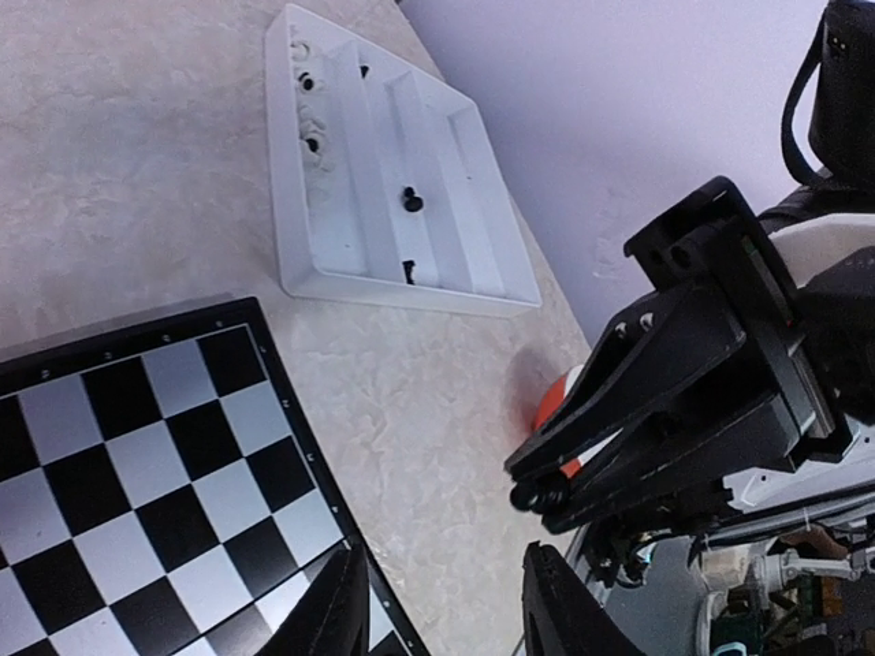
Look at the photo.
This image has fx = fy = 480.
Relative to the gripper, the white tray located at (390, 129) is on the left.
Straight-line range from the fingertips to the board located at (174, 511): 151 millimeters.
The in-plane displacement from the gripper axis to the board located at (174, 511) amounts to 119 millimeters to the left and 66 millimeters down.
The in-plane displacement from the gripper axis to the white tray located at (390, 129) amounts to 46 millimeters to the left and 67 millimeters up.
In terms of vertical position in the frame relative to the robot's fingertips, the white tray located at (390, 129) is further up.
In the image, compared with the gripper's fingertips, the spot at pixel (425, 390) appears higher.
